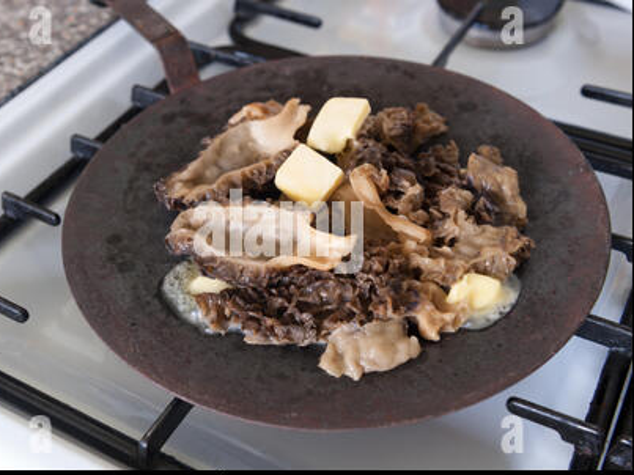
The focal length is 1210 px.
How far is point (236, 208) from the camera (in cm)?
55.2
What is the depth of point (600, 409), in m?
0.547
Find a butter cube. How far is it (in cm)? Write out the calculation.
Location: (309, 176)
Edges: (276, 173), (343, 180)
Apparent size = √((343 − 276)² + (180 − 173)²) = 67 px
Real size ≈ 3.1 cm
Depth = focal length × real size ÷ apparent size = 1210 × 3.1 ÷ 67 = 56.0 cm
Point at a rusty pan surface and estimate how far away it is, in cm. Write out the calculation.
Location: (290, 373)
Edges: (63, 255), (606, 246)
Apparent size = √((606 − 63)² + (255 − 246)²) = 543 px
Real size ≈ 24.8 cm
Depth = focal length × real size ÷ apparent size = 1210 × 24.8 ÷ 543 = 55.3 cm
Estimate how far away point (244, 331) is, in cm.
52.9
